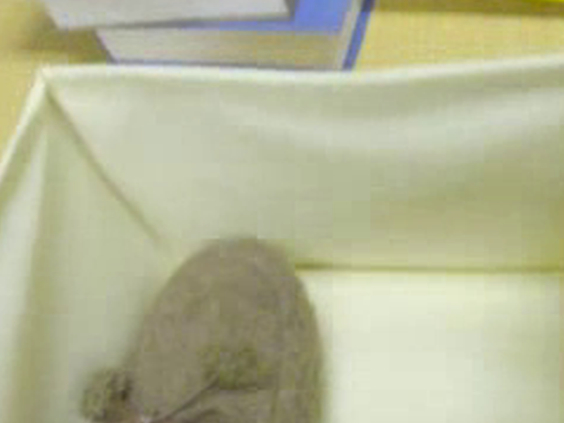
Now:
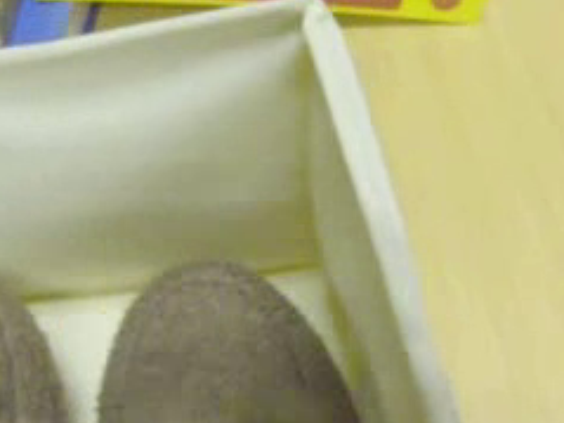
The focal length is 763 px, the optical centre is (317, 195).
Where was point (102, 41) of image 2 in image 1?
[412, 71]
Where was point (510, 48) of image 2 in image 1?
out of view
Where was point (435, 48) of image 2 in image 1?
out of view
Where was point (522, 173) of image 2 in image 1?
out of view
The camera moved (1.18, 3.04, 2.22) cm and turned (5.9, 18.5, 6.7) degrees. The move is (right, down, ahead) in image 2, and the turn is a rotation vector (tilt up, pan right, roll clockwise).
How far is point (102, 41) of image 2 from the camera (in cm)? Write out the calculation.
In image 1: (412, 71)
Lens distortion: too large to triangulate
Estimated depth ≈ 19.2 cm
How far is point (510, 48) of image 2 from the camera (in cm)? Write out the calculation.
In image 1: out of view, so can't triangulate
Estimated depth ≈ 43.5 cm
